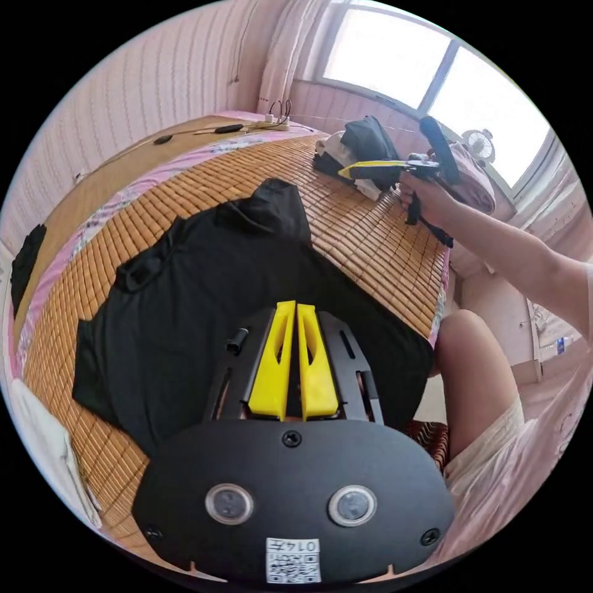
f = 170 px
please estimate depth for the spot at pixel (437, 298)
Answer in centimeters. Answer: Somewhere near 40.4 cm.
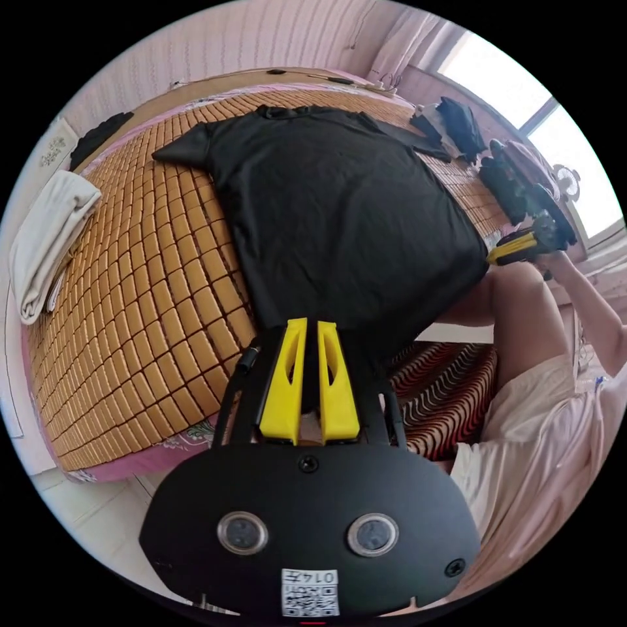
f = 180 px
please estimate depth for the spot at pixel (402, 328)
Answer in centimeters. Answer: Somewhere near 23.1 cm.
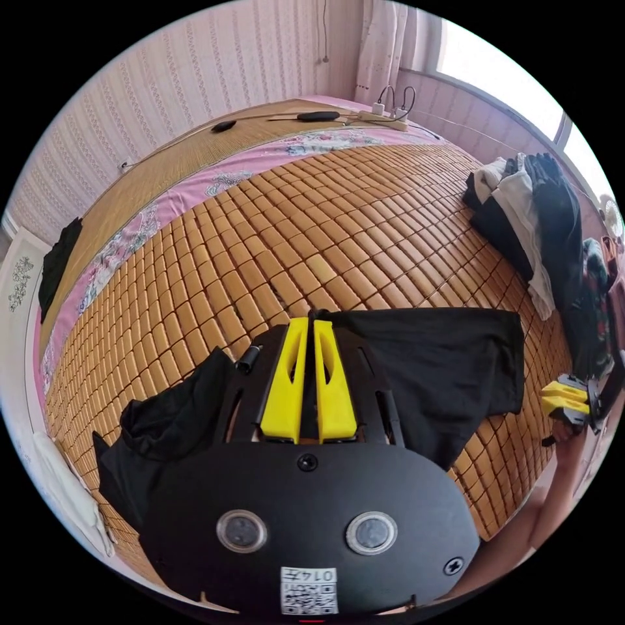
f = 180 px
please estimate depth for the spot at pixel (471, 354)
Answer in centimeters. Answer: Somewhere near 18.8 cm.
